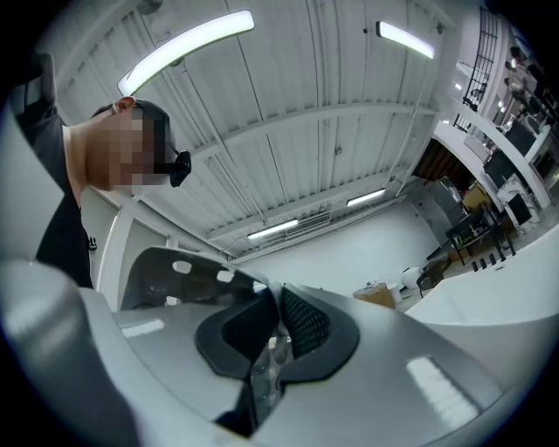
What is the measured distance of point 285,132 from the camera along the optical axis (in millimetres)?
1520

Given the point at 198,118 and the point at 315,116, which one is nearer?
the point at 198,118

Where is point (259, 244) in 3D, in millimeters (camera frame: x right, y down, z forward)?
(-663, 657, 3924)

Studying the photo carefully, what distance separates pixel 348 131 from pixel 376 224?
3.218 metres

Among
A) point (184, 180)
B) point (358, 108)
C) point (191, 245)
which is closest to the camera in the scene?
point (358, 108)

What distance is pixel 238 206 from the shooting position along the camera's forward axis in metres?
2.469

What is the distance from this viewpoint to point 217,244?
10.523 feet

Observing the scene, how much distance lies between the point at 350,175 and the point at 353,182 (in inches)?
9.65

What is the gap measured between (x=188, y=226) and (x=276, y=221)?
1.964 m

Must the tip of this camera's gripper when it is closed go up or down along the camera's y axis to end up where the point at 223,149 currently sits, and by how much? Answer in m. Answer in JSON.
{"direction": "up", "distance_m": 0.867}

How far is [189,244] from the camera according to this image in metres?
2.608

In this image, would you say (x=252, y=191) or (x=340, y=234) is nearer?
(x=252, y=191)

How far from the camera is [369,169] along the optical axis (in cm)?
260.3

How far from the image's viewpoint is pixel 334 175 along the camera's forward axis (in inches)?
97.19

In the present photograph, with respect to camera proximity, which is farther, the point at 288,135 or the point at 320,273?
the point at 320,273

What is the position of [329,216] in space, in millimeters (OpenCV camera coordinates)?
(1270, -163, 3405)

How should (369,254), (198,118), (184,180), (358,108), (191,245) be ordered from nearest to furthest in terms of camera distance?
(198,118), (358,108), (184,180), (191,245), (369,254)

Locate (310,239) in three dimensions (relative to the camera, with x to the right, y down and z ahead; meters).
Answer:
(0.885, 0.540, 4.031)

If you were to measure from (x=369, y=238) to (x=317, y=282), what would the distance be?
6.787ft

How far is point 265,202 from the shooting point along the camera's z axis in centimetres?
255.6

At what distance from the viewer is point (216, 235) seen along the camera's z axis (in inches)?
109.30

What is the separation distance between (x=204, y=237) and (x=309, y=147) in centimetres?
271.2

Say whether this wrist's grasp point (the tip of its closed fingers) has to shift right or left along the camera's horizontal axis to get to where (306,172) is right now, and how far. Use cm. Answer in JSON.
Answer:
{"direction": "right", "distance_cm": 42.9}

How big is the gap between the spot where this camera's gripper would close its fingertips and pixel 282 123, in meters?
1.632

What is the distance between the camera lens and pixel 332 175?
8.027 feet

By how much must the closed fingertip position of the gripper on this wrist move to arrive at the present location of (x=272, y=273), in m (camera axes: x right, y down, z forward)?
(-0.287, 1.493, 3.716)

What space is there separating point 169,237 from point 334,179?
136.94 inches
